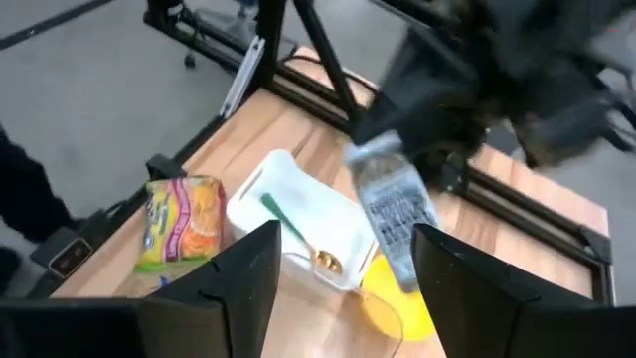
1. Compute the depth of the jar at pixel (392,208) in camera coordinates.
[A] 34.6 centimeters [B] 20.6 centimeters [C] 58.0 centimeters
B
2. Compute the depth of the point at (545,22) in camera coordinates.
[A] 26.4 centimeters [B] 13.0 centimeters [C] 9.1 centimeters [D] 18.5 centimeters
D
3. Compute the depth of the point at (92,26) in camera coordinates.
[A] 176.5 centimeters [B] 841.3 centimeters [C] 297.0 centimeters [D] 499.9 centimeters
A
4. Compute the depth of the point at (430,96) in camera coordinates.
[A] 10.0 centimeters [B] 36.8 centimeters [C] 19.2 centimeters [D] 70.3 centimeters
C
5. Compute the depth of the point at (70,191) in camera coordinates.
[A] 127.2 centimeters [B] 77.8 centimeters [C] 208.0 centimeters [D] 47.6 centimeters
A
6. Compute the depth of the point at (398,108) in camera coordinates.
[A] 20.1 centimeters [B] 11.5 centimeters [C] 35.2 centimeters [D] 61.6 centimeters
A
